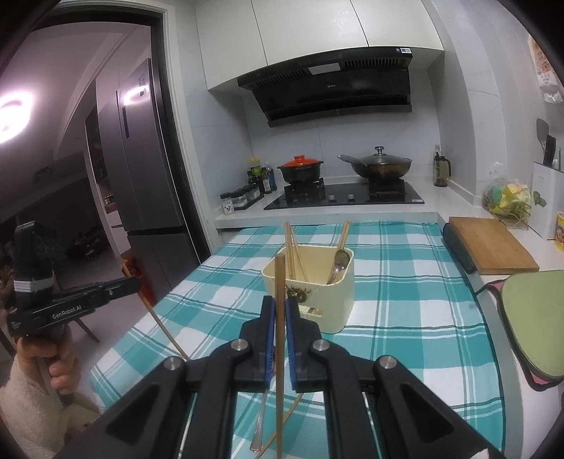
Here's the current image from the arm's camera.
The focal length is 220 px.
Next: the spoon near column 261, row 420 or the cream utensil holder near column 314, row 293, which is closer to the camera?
spoon
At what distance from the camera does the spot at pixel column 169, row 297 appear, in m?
0.593
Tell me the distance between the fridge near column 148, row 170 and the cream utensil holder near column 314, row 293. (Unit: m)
1.153
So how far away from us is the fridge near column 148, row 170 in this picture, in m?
1.018
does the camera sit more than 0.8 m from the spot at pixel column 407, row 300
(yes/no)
no
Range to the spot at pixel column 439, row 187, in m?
0.913
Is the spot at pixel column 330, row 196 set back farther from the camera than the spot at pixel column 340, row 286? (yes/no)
yes
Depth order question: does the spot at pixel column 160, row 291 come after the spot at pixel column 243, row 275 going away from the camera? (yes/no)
yes
